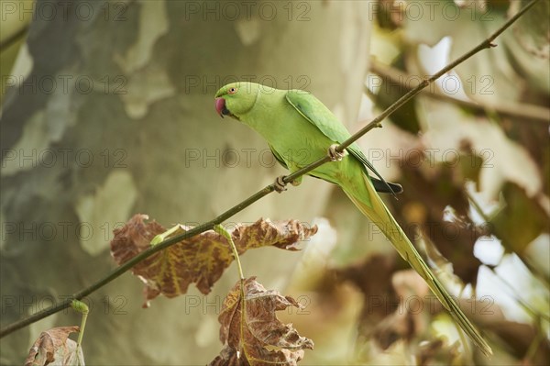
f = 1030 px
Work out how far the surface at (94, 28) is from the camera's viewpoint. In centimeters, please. 113.1 centimeters
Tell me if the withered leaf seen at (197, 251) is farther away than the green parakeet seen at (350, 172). No
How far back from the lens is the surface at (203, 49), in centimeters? 112.5 centimeters
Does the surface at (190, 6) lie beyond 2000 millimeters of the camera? No
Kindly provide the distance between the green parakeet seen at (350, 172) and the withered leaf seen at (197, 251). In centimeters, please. 25.7 centimeters
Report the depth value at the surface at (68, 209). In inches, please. 42.6 inches
